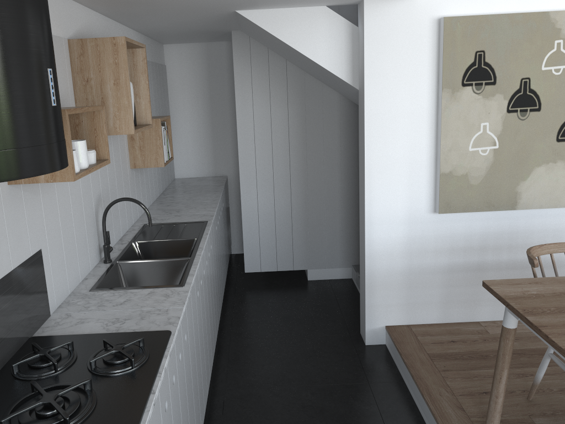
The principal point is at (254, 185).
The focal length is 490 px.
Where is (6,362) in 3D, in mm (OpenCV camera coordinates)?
(-866, 619, 1710)

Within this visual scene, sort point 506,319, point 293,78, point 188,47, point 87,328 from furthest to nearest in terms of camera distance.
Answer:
1. point 188,47
2. point 293,78
3. point 506,319
4. point 87,328

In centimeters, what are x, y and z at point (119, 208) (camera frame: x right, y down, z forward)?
(-87, 15, 316)

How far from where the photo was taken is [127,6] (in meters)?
2.78

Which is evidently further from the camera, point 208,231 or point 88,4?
point 208,231

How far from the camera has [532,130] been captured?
10.0 feet

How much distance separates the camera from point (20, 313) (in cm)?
182

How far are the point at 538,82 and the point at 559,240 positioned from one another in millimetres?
1076

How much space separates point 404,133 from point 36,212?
7.26 ft

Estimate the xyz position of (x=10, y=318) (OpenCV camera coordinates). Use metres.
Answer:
(-0.87, 0.48, 1.74)

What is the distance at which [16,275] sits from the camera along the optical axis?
5.91 ft

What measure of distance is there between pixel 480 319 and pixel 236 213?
2732 mm

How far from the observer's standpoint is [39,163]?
1154mm

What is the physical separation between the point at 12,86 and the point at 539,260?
246 centimetres

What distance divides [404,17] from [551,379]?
223 centimetres

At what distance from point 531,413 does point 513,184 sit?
4.47ft

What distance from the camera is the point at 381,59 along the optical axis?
303 centimetres

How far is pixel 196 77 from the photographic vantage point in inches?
200

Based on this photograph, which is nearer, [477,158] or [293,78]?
[477,158]

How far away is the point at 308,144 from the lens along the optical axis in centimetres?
434

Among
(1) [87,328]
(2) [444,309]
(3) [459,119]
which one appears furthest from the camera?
(2) [444,309]

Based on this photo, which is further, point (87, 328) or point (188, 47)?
point (188, 47)

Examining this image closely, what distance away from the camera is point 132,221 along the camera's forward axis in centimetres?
347
